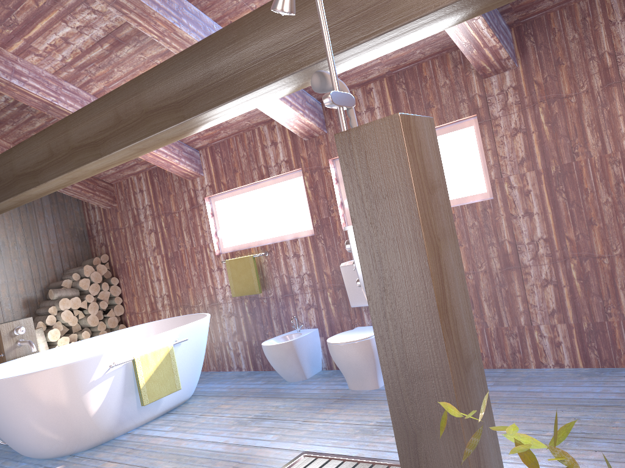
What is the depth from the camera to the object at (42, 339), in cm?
561.8
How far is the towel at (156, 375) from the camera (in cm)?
401.0
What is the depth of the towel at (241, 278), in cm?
503.7
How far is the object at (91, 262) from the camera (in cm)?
642.8
